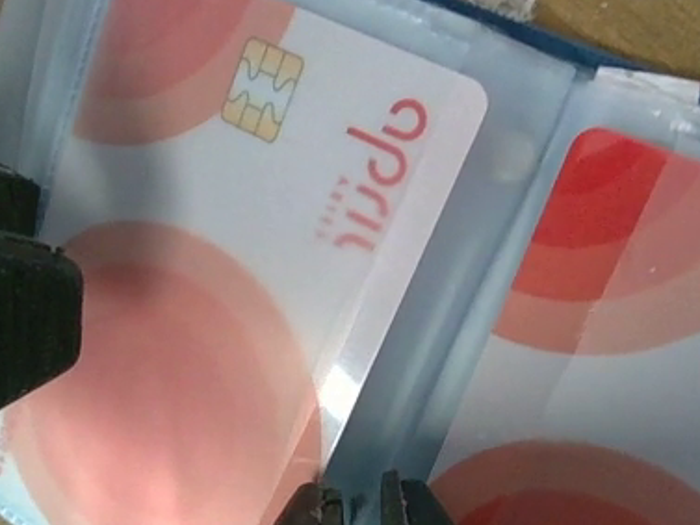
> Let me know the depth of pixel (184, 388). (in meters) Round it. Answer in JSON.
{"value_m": 0.10}
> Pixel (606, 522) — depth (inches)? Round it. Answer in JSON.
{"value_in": 3}
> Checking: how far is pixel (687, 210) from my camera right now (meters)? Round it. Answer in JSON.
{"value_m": 0.07}
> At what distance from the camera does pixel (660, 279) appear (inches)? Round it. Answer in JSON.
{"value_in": 3}
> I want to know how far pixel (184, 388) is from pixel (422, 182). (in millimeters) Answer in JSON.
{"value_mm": 43}
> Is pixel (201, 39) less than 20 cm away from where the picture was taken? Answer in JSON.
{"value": true}
